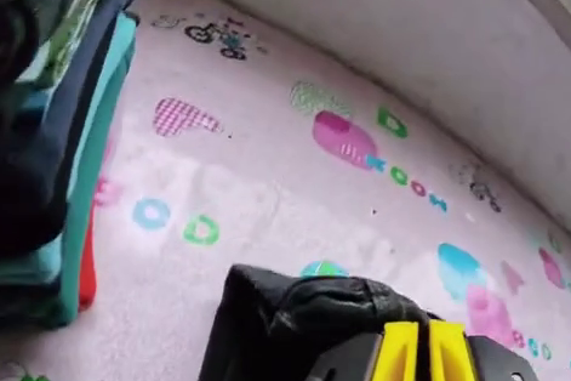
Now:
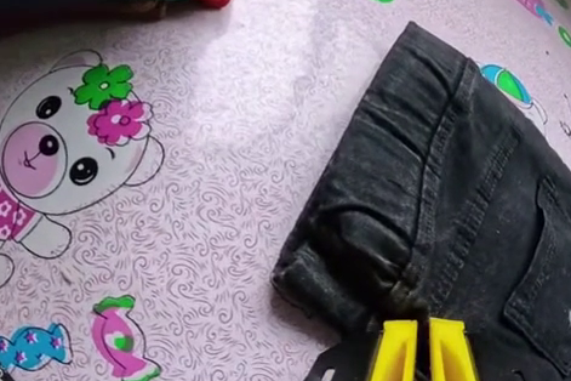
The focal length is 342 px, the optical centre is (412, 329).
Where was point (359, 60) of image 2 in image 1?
[194, 324]
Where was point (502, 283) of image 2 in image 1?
out of view
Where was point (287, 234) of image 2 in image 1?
out of view
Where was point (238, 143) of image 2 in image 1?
out of view
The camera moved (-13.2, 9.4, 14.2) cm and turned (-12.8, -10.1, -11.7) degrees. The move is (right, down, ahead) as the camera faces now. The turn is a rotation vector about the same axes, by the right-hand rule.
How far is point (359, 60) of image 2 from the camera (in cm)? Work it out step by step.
Same point in image 1: (194, 324)
Lens distortion: too large to triangulate
Depth by eye: about 24.0 cm
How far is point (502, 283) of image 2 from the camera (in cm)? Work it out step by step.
Same point in image 1: out of view, so can't triangulate
Depth by eye: about 26.9 cm
